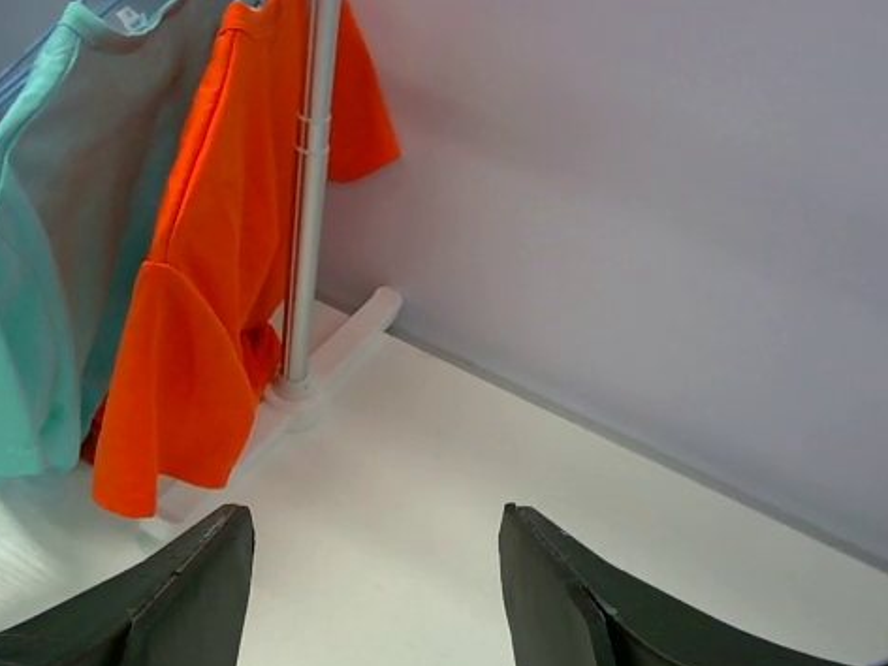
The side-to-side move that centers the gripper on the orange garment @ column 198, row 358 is 9.5 cm left.
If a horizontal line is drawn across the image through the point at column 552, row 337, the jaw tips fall below it.
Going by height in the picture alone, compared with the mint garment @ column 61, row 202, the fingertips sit lower.
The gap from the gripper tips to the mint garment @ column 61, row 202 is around 32.8 cm.
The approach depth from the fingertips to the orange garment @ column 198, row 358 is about 20.2 cm.
